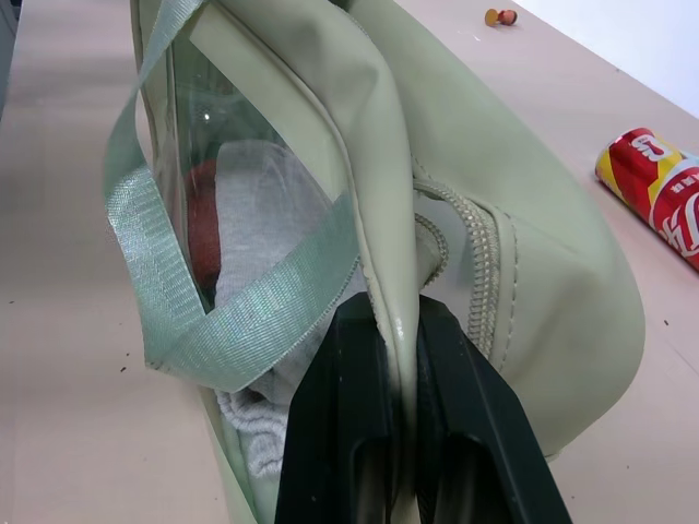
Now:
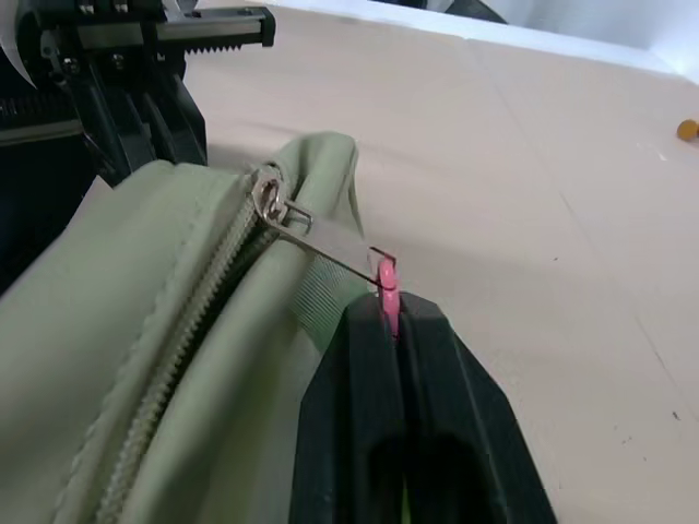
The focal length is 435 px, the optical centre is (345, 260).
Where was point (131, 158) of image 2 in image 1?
out of view
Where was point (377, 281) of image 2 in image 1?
out of view
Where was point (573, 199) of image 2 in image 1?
hidden
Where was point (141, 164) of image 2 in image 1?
out of view
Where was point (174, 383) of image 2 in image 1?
on the gripper
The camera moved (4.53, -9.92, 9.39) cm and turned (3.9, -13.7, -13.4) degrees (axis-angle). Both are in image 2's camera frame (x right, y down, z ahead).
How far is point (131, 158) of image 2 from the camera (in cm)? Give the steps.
Match in image 1: out of view, so can't triangulate
Depth ≈ 11.9 cm
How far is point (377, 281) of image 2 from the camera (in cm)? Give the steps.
Match in image 1: out of view, so can't triangulate
Depth ≈ 8.6 cm
